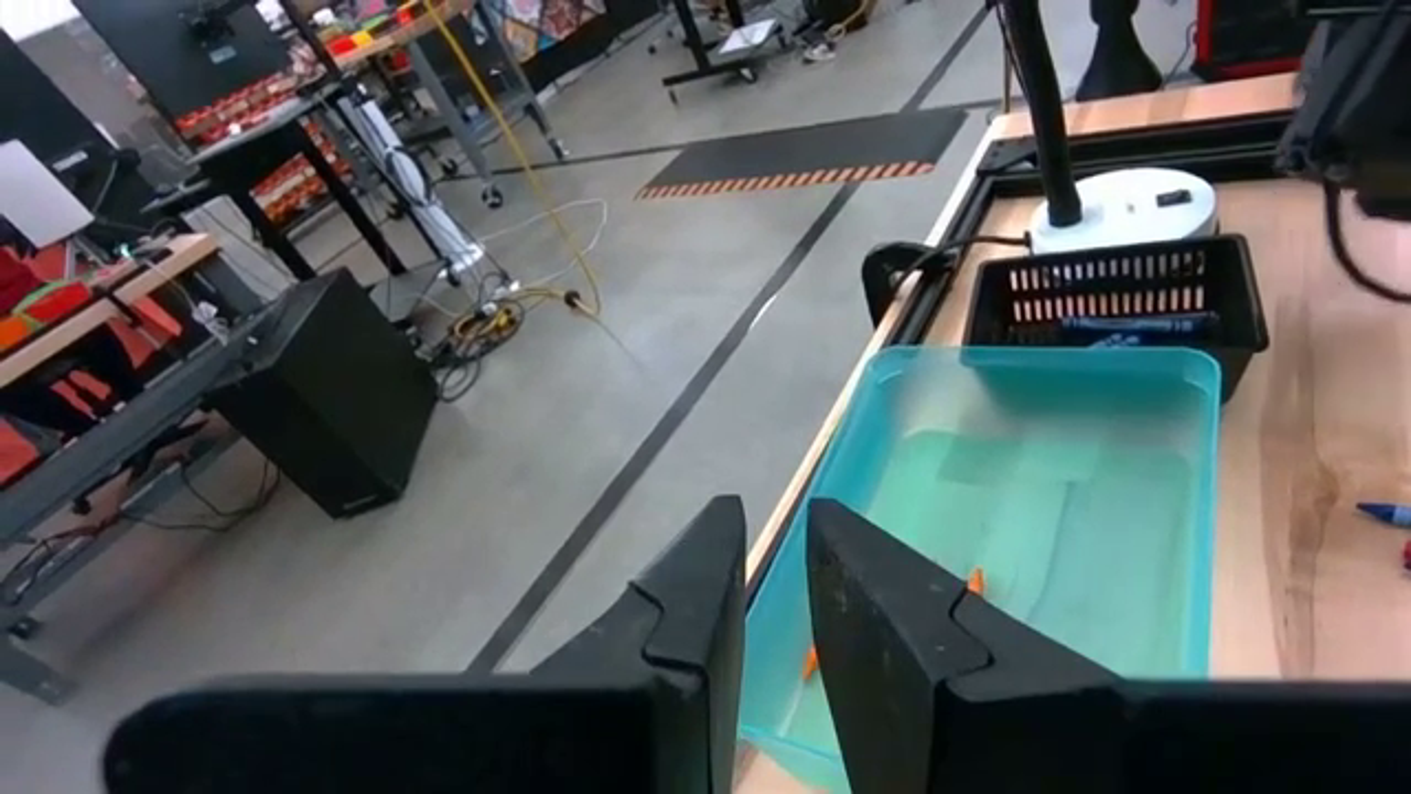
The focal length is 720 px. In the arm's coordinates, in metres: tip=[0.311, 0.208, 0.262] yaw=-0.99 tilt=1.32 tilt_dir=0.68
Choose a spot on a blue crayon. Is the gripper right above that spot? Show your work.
Blue crayon: pixel (1379, 508)
Where the gripper would land: below the picture
Error right in the picture ≈ 0.223 m
Error up in the picture ≈ 0.165 m
Picture right, in the arm's axes = (cos(yaw), sin(yaw)) = (cos(-0.99), sin(-0.99)) = (0.549, -0.836)
Picture up, in the arm's axes = (-sin(yaw), cos(yaw)) = (0.836, 0.549)
Move = error right × picture right + error up × picture up = 0.223 × (0.549, -0.836) + 0.165 × (0.836, 0.549) = (0.260, -0.096) m
Target = tip + move = (0.311, 0.208) + (0.260, -0.096) = (0.571, 0.112) m
Length of the move = √(0.260² + (-0.096)²) = 0.277 m
Lined up (within 0.02 m)? 0.277 ≥ 0.02, so no
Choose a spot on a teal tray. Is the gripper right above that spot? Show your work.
Teal tray: pixel (1021, 455)
Where the gripper would land: below the picture
Error right in the picture ≈ 0.091 m
Error up in the picture ≈ 0.257 m
Picture right, in the arm's axes = (cos(yaw), sin(yaw)) = (cos(-0.99), sin(-0.99)) = (0.549, -0.836)
Picture up, in the arm's axes = (-sin(yaw), cos(yaw)) = (0.836, 0.549)
Move = error right × picture right + error up × picture up = 0.091 × (0.549, -0.836) + 0.257 × (0.836, 0.549) = (0.265, 0.065) m
Target = tip + move = (0.311, 0.208) + (0.265, 0.065) = (0.576, 0.273) m
Length of the move = √(0.265² + 0.065²) = 0.273 m
Lined up (within 0.02 m)? 0.273 ≥ 0.02, so no
